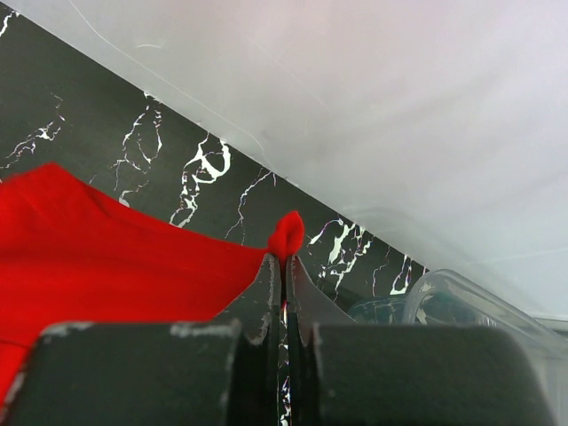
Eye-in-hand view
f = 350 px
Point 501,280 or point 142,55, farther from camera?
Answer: Point 501,280 is deeper.
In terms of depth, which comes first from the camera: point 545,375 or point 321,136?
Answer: Point 321,136 is nearer.
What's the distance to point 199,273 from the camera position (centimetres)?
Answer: The depth is 22.7 centimetres.
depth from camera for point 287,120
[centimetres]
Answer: 20.8 centimetres from the camera.
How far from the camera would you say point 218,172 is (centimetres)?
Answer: The depth is 24.4 centimetres.
